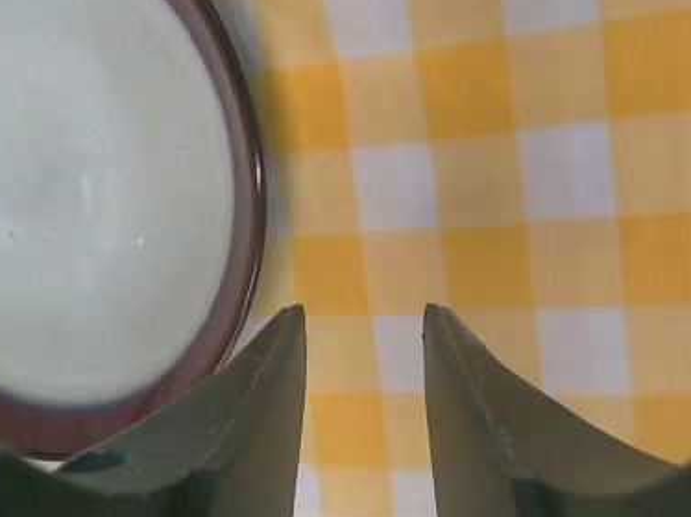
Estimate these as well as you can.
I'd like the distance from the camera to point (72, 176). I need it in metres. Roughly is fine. 0.26 metres
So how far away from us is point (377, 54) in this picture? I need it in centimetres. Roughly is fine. 21 centimetres
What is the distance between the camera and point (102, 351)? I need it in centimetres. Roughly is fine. 27 centimetres
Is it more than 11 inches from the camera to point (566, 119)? nope
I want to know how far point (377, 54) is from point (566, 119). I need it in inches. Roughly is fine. 2 inches
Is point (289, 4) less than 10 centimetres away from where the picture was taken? nope
